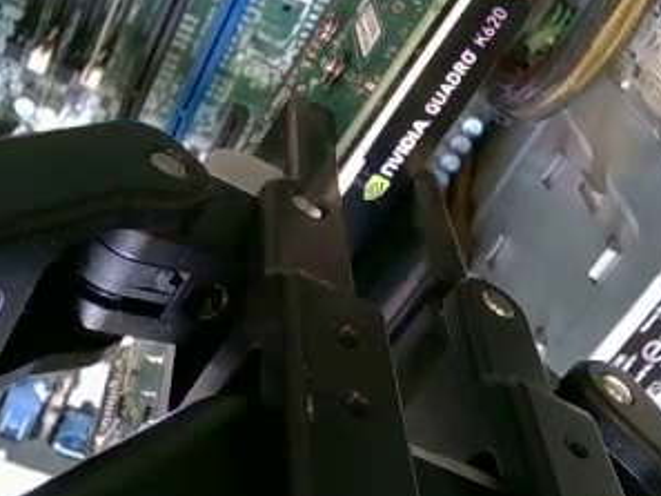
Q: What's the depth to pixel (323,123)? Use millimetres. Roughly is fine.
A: About 141mm.
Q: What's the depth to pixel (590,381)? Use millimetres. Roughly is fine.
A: About 118mm.
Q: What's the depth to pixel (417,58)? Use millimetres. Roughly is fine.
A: About 129mm.
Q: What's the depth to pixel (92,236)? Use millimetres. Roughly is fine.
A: About 99mm.
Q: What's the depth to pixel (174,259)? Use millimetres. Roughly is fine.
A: About 105mm.
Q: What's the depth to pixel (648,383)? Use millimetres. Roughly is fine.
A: About 253mm.
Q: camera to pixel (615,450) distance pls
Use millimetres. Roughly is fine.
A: About 112mm.
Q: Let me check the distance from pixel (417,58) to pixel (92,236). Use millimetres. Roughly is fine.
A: About 56mm.
